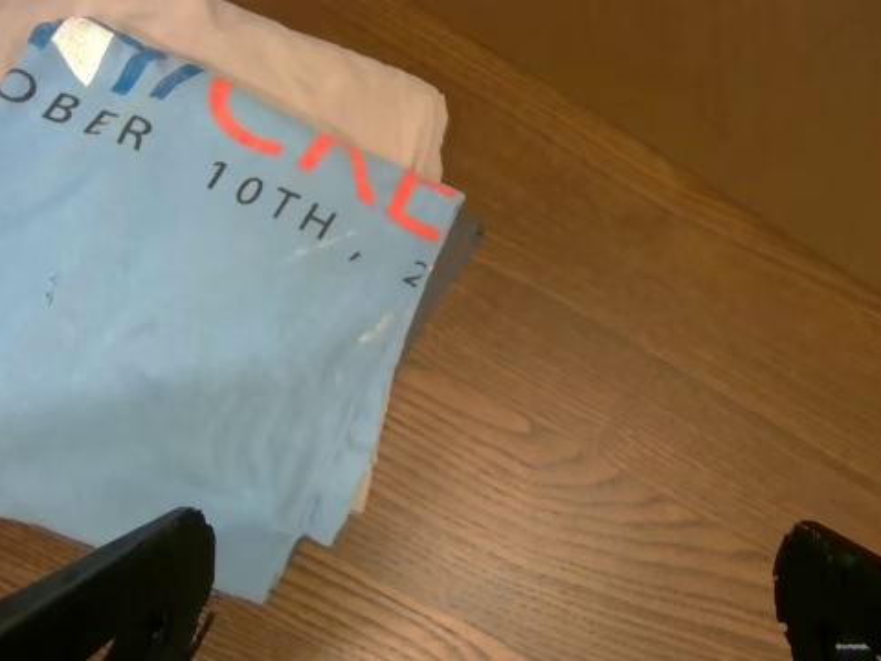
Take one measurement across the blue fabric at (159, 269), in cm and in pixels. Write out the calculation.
True size ≈ 19.9 cm
Edges: (73, 537), (210, 113)
Size in pixels = √((210 − 73)² + (537 − 113)²) = 446 px
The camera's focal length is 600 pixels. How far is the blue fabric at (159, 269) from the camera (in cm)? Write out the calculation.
Depth = focal length × true size / size in pixels = 600 × 19.9 / 446 = 26.8 cm
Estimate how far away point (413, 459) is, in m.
0.352
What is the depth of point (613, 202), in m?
0.459
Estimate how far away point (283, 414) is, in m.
0.276
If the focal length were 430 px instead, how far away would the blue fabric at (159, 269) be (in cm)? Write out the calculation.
Depth = focal length × true size / size in pixels = 430 × 19.9 / 446 = 19.2 cm
